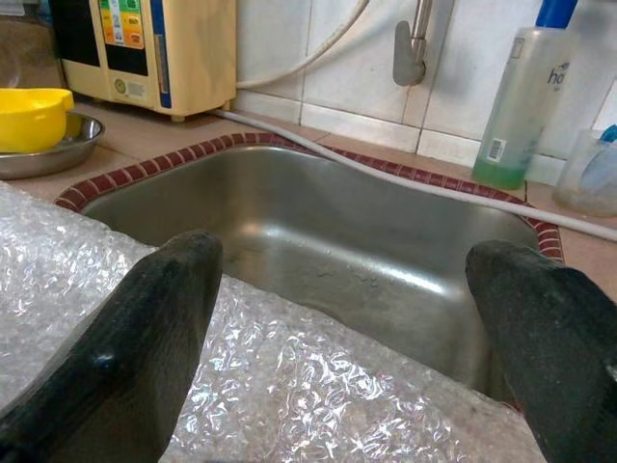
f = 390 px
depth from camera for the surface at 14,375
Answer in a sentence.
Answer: From where the picture was taken, the surface at 14,375 is about 157 mm away.
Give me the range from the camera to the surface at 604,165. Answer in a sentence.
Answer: The distance from the camera to the surface at 604,165 is 388 mm.
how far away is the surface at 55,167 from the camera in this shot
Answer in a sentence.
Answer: The range from the camera to the surface at 55,167 is 364 mm.
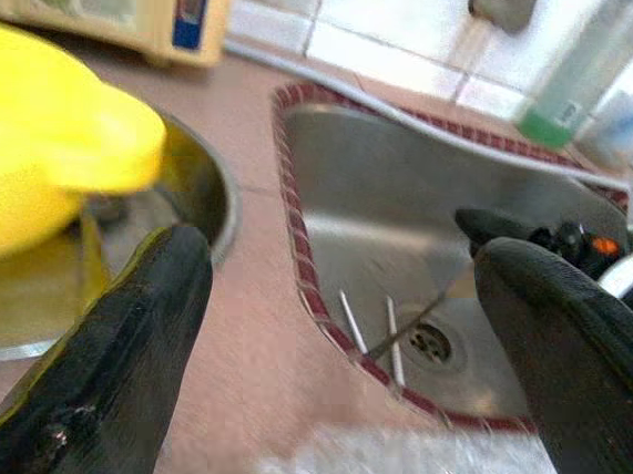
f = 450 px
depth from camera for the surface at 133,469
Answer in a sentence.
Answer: From where the picture was taken, the surface at 133,469 is about 66 mm away.
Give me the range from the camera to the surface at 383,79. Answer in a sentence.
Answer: The distance from the camera to the surface at 383,79 is 496 mm.
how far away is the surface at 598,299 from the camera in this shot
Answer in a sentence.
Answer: The range from the camera to the surface at 598,299 is 72 mm.
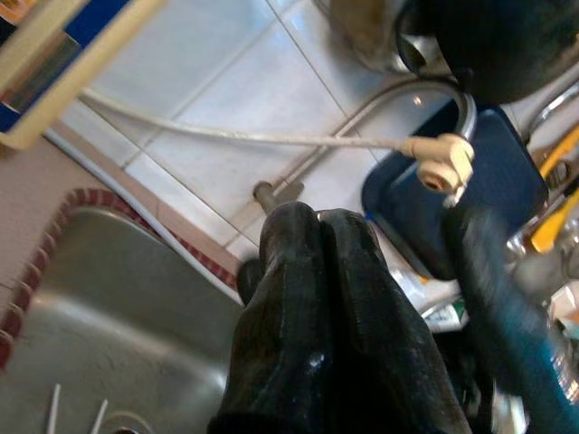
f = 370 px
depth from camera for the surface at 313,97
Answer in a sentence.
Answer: From where the picture was taken, the surface at 313,97 is about 495 mm away.
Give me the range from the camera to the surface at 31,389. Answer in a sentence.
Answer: The distance from the camera to the surface at 31,389 is 342 mm.
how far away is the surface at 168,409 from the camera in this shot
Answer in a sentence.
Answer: The range from the camera to the surface at 168,409 is 465 mm.
